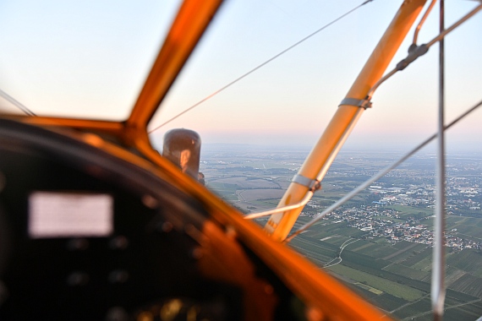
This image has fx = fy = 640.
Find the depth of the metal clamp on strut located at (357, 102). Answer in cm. 157.2 cm, roughly.
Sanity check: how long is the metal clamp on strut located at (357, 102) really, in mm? Probably 75 mm.
